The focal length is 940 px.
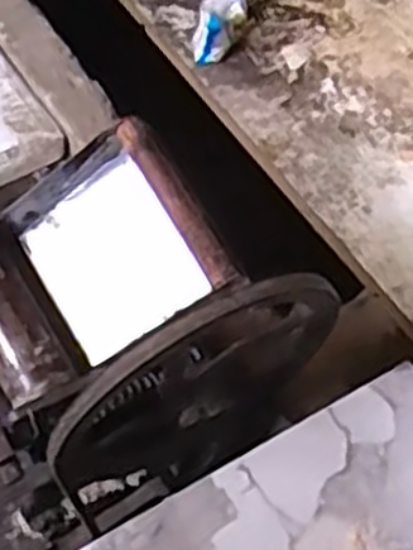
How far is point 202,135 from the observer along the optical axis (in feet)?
5.586

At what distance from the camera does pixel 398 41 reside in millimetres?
1300

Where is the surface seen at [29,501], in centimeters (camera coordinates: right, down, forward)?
(-16.7, 21.2, 90.0)

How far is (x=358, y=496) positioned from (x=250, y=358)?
132 mm

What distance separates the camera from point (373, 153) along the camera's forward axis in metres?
1.188

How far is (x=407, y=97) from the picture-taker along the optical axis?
1.246 metres

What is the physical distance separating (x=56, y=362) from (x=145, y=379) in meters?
0.073

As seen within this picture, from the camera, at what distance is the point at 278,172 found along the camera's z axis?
1147 mm

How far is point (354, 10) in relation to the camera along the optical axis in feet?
4.348

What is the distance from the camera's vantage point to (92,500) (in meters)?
0.918

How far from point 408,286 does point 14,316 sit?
0.516m

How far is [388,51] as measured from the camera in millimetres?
1288

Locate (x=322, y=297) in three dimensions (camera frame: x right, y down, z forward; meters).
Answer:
(0.090, 0.017, 0.731)

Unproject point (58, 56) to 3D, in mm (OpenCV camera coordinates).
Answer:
(-194, -287, 1215)

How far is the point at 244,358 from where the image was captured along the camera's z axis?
0.744 m
